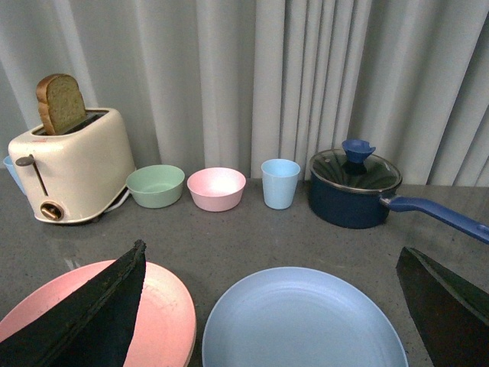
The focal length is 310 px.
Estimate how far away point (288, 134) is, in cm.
66.2
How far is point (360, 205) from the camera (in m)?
0.531
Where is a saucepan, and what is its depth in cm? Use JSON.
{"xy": [355, 183], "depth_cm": 53.2}
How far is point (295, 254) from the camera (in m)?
0.505
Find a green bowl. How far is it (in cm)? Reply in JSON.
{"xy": [150, 195], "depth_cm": 59.1}
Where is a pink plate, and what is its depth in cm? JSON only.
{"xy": [163, 339], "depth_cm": 36.1}
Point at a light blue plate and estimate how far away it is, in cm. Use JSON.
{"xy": [284, 316], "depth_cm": 39.3}
